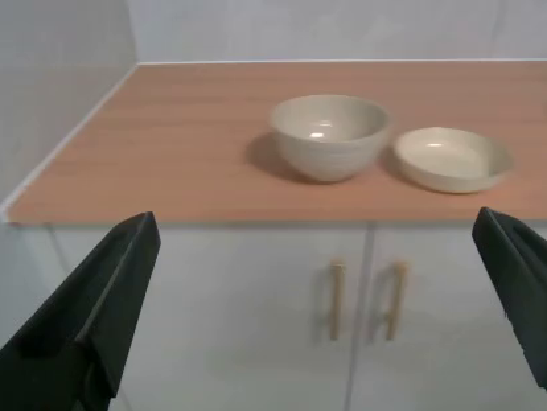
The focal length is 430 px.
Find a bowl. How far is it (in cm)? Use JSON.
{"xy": [330, 127], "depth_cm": 57.6}
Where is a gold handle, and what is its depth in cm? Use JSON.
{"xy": [401, 268], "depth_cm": 53.0}
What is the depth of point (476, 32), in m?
0.88
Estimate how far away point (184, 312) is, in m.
0.59
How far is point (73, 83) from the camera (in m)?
0.61
